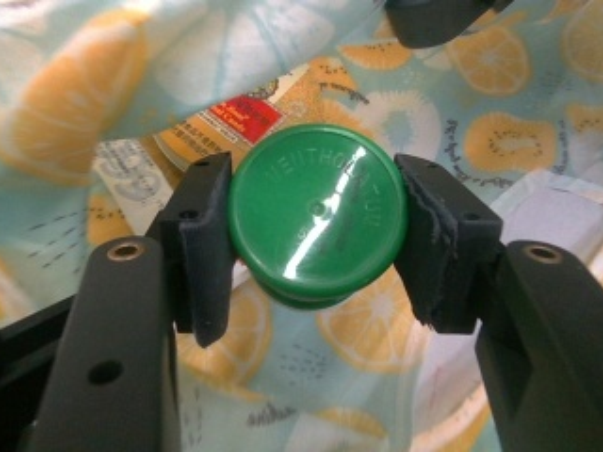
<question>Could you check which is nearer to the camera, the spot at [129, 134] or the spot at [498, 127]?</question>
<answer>spot at [129, 134]</answer>
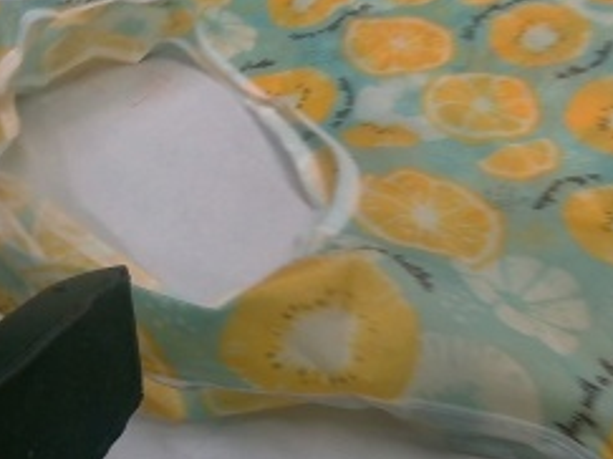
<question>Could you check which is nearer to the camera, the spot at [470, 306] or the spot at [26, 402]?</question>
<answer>spot at [26, 402]</answer>
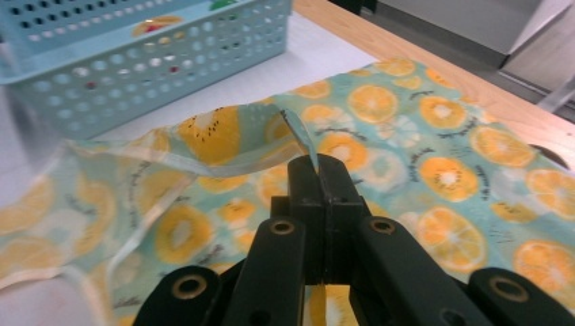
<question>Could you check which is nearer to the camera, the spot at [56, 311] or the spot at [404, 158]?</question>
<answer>spot at [56, 311]</answer>
